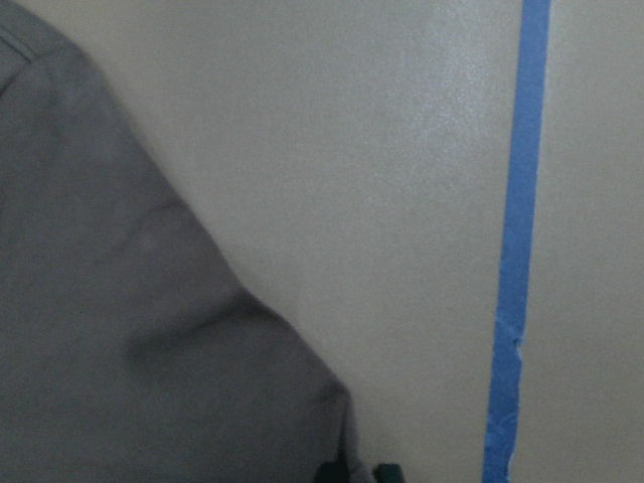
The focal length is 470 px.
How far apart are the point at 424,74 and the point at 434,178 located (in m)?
0.040

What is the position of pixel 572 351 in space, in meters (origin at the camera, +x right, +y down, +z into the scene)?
(0.085, 0.038, 0.158)

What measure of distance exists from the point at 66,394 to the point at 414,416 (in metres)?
0.119

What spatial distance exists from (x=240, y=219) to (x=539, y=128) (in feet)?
0.375

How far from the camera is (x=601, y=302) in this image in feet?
0.526

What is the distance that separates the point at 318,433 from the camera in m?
0.155

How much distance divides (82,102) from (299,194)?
3.55 inches

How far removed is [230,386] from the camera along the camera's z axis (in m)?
0.160

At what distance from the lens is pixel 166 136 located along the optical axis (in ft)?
0.572

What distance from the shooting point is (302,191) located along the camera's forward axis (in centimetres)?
17.0

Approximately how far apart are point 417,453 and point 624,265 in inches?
3.81

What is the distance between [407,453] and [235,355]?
66mm

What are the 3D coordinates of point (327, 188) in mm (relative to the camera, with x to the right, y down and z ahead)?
(2, -19, 170)

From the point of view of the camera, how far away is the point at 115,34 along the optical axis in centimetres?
18.1

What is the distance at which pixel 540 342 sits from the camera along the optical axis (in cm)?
16.0

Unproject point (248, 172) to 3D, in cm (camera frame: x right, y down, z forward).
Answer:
(-2.8, -2.5, 17.1)

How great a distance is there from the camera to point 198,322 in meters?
0.163

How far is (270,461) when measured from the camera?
0.154 meters
